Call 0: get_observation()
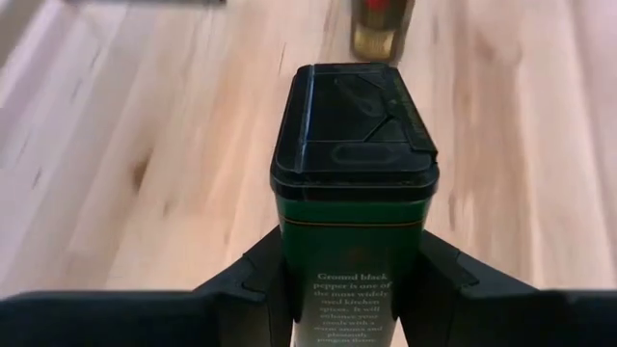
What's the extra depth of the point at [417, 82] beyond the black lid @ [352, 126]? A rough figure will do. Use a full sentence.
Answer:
Compared with the black lid @ [352, 126], the point at [417, 82] is farther from the lens by 212 millimetres.
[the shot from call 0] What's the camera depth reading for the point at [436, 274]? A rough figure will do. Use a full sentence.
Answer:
The camera sees the point at [436, 274] at a depth of 64 millimetres.
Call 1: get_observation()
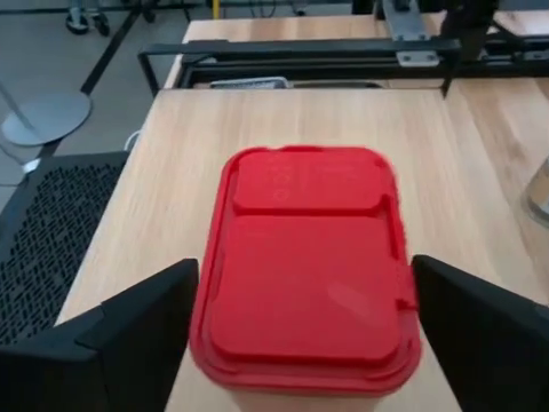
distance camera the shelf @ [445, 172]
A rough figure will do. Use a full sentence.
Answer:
The distance from the camera to the shelf @ [445, 172] is 205 millimetres.
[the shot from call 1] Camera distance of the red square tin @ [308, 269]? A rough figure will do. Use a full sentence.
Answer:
The red square tin @ [308, 269] appears at a camera distance of 82 millimetres.
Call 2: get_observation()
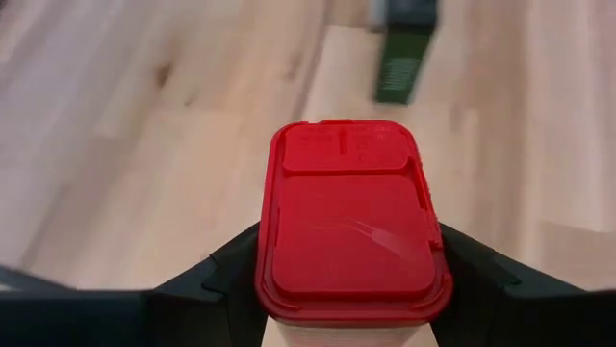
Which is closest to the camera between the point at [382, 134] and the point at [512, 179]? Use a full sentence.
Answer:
Between the point at [382, 134] and the point at [512, 179], the one more in the foreground is the point at [382, 134].
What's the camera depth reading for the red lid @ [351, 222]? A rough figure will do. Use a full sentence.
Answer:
The red lid @ [351, 222] is at a depth of 82 millimetres.
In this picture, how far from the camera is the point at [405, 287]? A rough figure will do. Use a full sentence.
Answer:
In camera coordinates, the point at [405, 287] has a depth of 71 millimetres.
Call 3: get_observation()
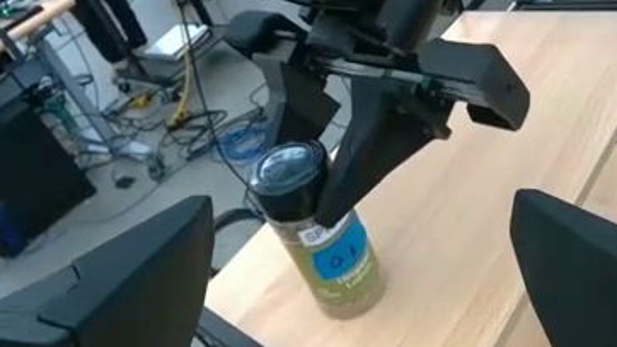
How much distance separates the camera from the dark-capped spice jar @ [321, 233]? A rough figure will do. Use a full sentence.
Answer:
The dark-capped spice jar @ [321, 233] sits 299 millimetres from the camera.
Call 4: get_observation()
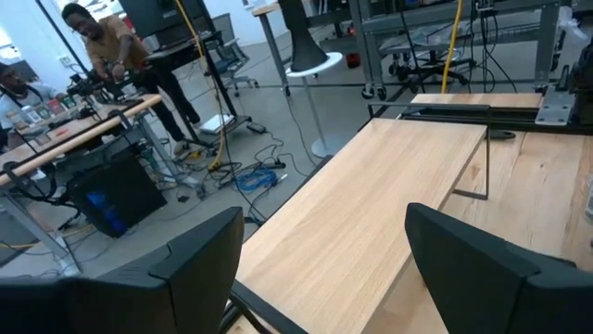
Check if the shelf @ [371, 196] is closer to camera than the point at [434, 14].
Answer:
yes
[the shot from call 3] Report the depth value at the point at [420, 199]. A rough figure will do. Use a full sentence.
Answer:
The range from the camera to the point at [420, 199] is 385 millimetres.
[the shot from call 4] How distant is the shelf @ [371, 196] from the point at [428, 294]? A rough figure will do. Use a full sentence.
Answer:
The real-world distance between the point at [428, 294] and the shelf @ [371, 196] is approximately 166 millimetres.
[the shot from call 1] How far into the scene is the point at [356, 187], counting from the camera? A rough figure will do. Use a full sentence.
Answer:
The estimated depth of the point at [356, 187] from the camera is 95 millimetres.
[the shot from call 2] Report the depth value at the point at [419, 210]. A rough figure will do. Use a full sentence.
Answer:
The point at [419, 210] appears at a camera distance of 83 millimetres.
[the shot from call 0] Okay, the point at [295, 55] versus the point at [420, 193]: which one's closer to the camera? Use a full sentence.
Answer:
Between the point at [295, 55] and the point at [420, 193], the one that comes first in depth is the point at [420, 193].
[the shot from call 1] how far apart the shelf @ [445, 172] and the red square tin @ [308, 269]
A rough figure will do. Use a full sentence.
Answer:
The Euclidean distance from the shelf @ [445, 172] to the red square tin @ [308, 269] measures 155 millimetres.
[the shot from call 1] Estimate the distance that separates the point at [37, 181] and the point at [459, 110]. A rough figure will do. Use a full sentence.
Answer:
Measured in 3D, the distance from the point at [37, 181] to the point at [459, 110] is 712 millimetres.
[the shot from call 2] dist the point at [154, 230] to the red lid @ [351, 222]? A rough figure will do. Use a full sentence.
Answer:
The 3D distance between the point at [154, 230] and the red lid @ [351, 222] comes to 201 millimetres.
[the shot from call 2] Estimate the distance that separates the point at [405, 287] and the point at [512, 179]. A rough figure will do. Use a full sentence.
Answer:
From the point at [405, 287] to the point at [512, 179] it is 205 millimetres.
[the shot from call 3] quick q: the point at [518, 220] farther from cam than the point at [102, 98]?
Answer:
no
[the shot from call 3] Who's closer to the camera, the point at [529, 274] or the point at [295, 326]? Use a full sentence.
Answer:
Checking the point at [529, 274] against the point at [295, 326], the one with less depth is the point at [529, 274].
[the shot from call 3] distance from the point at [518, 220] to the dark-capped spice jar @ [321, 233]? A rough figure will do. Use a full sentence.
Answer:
As the crow flies, the point at [518, 220] to the dark-capped spice jar @ [321, 233] is 197 millimetres.
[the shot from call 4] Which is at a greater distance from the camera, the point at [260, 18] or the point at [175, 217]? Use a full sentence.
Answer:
Checking the point at [260, 18] against the point at [175, 217], the farther from the camera turns out to be the point at [260, 18].
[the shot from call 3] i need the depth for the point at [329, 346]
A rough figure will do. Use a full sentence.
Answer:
The point at [329, 346] sits 325 millimetres from the camera.
